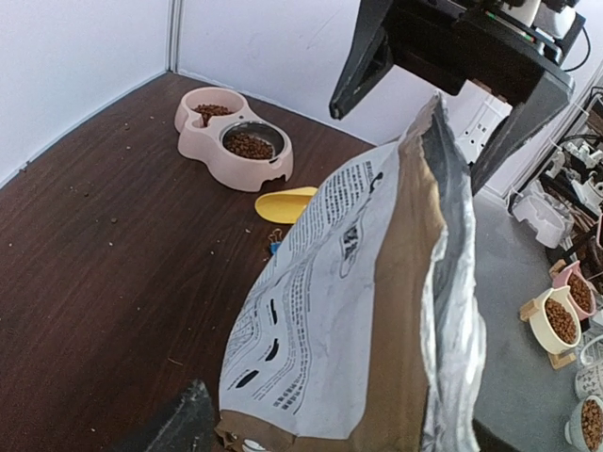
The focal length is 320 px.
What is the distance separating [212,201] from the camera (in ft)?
1.60

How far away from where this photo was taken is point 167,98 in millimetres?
652

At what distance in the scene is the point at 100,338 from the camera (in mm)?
310

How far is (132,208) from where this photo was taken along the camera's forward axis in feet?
1.44

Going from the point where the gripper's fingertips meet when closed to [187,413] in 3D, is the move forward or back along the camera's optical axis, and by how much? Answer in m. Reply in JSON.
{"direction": "back", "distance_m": 0.019}

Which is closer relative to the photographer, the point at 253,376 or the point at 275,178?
the point at 253,376

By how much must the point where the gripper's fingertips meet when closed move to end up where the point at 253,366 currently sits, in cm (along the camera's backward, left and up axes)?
(-8.8, 3.5, -2.7)

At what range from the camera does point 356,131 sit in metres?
0.77

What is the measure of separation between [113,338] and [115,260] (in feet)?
0.37

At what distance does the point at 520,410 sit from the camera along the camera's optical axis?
378 mm

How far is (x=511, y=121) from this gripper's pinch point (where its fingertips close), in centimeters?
14.9

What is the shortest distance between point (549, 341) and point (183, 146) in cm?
75.2

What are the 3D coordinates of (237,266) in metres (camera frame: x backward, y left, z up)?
(-0.429, 0.099, -0.042)

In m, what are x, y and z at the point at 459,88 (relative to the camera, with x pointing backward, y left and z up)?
(-0.171, -0.095, 0.093)

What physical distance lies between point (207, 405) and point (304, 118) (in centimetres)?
72.1

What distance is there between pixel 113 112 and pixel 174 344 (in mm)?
541

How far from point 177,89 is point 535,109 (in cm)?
77.7

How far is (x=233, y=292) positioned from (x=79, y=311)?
208mm

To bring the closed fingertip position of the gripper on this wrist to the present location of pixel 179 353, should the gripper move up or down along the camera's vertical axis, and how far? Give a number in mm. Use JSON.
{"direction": "down", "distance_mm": 84}

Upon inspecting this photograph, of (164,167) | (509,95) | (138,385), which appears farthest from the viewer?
(164,167)

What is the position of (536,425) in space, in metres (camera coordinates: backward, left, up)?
(-0.363, -0.372, -0.310)

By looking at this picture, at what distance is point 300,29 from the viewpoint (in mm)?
638

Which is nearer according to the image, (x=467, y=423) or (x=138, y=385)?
(x=467, y=423)

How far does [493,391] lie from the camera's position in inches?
15.43

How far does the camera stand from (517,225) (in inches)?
27.19

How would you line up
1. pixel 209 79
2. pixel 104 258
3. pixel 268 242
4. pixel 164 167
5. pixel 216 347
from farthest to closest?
pixel 209 79, pixel 164 167, pixel 268 242, pixel 104 258, pixel 216 347

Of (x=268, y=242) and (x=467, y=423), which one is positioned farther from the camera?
(x=268, y=242)
